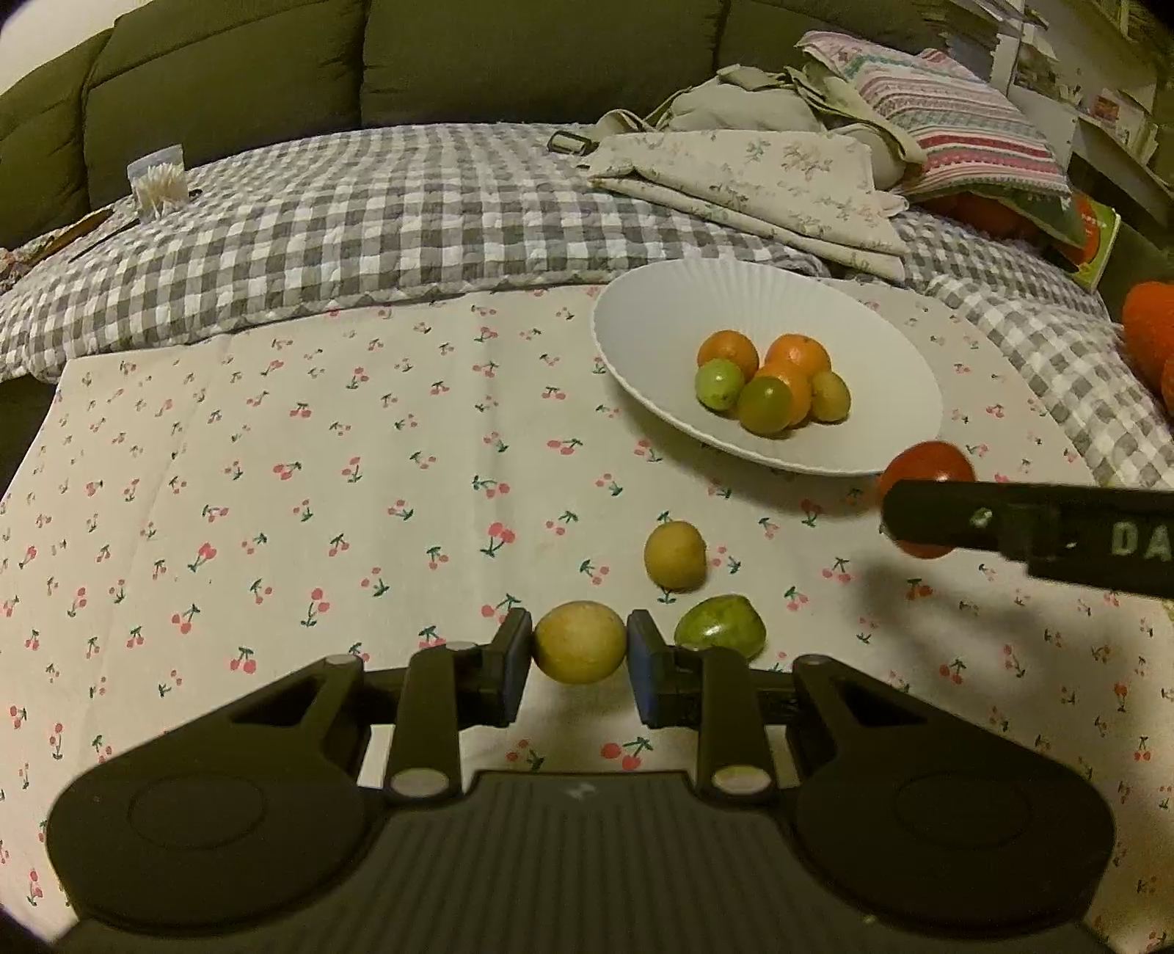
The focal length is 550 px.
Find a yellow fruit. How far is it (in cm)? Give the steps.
Pixel: (580, 641)
Endpoints: (578, 601), (581, 685)
Span in the image = sqrt((581 - 578)^2 + (685 - 601)^2) = 84 px
Real span: about 2.3 cm
Distance from the camera = focal length * real span / span in the image = 550 * 2.3 / 84 = 15.1 cm
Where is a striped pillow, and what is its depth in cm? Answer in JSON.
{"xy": [947, 118], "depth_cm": 43.7}
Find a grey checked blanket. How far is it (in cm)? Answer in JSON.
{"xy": [367, 221], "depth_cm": 36.2}
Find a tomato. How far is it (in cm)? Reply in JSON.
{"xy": [927, 464], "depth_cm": 14.8}
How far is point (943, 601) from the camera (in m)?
0.219
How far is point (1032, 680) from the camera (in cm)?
18.5
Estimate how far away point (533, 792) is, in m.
0.059
